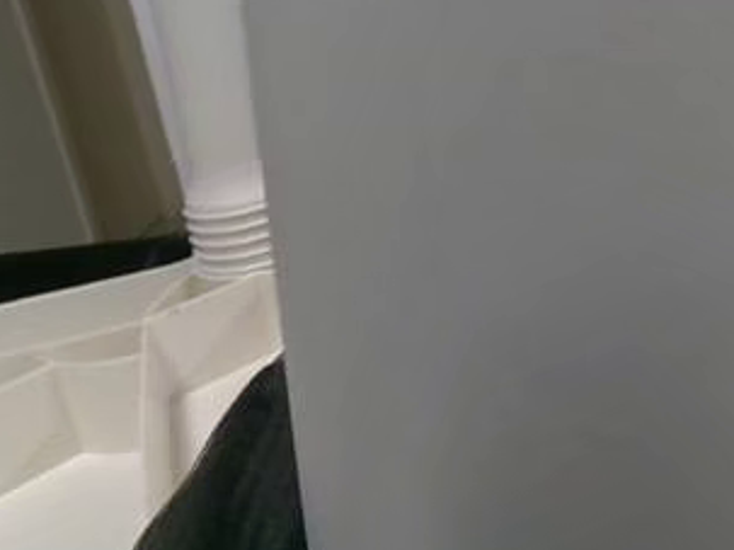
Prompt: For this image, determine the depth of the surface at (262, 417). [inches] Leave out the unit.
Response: 2.9

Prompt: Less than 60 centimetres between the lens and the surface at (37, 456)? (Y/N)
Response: Y

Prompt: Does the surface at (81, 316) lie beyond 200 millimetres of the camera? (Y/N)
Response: Y

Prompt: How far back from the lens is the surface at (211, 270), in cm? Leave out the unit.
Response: 38.0

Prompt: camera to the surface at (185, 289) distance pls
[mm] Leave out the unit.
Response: 374

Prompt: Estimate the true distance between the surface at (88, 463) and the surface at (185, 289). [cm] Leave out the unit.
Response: 7.4

